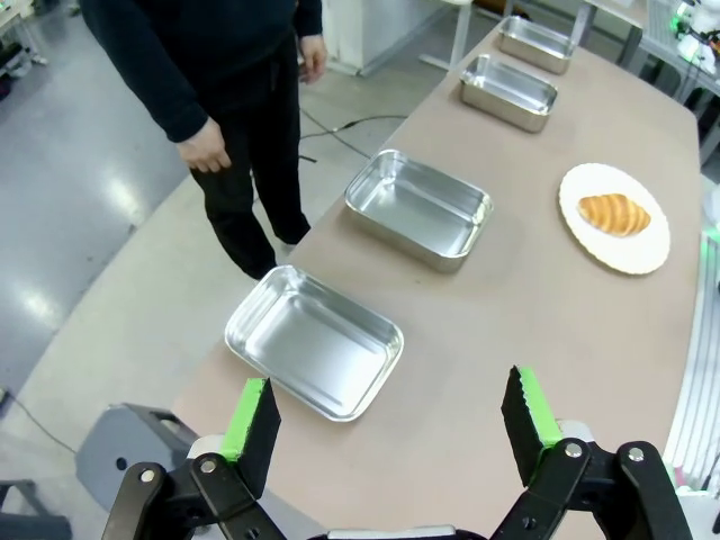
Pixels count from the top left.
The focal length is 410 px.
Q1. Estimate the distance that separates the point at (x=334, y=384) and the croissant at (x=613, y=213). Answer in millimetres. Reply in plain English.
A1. The direct distance between the point at (x=334, y=384) and the croissant at (x=613, y=213) works out to 498 mm.

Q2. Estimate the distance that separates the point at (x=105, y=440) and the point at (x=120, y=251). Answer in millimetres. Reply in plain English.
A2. The direct distance between the point at (x=105, y=440) and the point at (x=120, y=251) works out to 1060 mm.

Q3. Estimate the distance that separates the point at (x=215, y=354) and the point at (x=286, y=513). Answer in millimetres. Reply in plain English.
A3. The direct distance between the point at (x=215, y=354) and the point at (x=286, y=513) works out to 925 mm.

